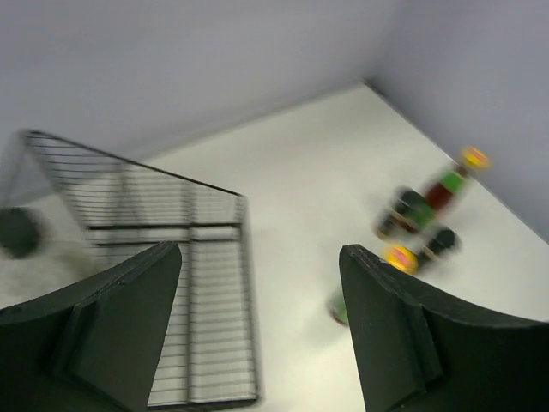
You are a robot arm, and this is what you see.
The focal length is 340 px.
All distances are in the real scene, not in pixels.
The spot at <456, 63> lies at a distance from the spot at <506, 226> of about 357 millimeters.
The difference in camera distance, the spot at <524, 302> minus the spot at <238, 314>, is 77 millimeters.
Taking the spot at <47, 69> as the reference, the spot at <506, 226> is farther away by 222 millimeters.
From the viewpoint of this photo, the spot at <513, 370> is 47 millimeters away.
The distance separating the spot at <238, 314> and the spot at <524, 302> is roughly 492 millimeters.
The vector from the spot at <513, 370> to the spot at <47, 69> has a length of 558 millimeters.
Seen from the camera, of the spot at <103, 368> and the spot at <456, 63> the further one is the spot at <456, 63>.
